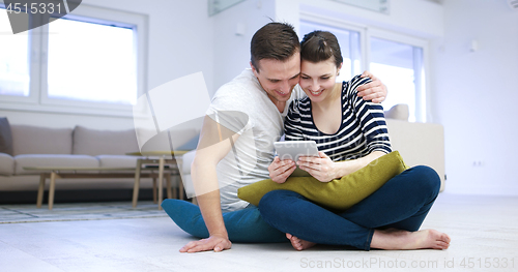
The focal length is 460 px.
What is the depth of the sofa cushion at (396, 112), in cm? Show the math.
Opposite edges: (384, 112), (409, 112)
Real size: about 19.6 cm
Size in the image = 409 - 384 = 25 px
Depth = focal length * real size / size in the image = 460 * 19.6 / 25 = 360.6 cm
